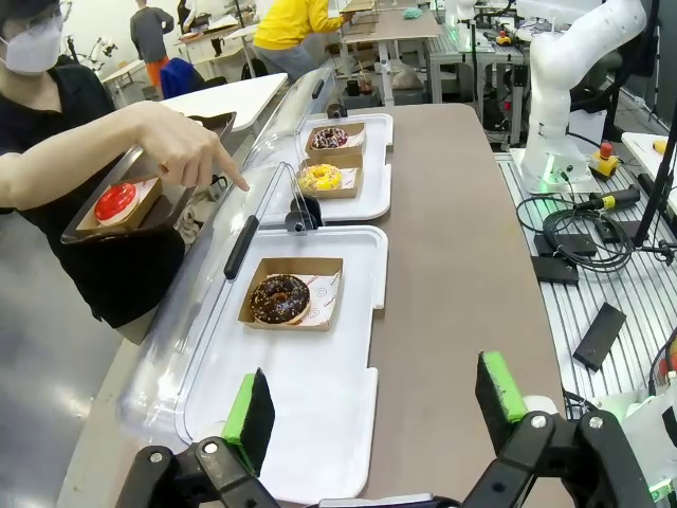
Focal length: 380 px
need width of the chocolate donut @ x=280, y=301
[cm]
9.0
